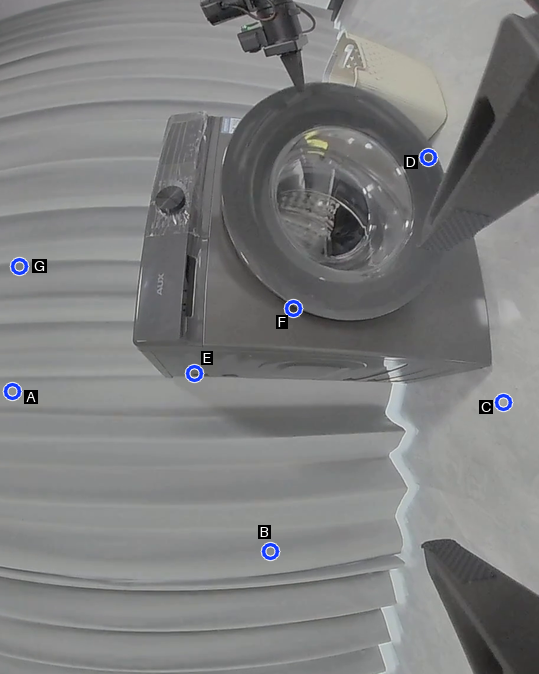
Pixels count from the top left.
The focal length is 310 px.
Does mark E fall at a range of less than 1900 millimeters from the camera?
yes
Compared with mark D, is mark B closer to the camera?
no
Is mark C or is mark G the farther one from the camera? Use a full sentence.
From the camera's viewpoint, the farther of mark C and mark G is mark G.
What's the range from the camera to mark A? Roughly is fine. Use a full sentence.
The estimated depth of mark A from the camera is 810 millimeters.
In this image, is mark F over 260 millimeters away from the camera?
yes
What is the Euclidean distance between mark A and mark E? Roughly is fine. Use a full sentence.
The actual distance between mark A and mark E is close to 638 millimeters.
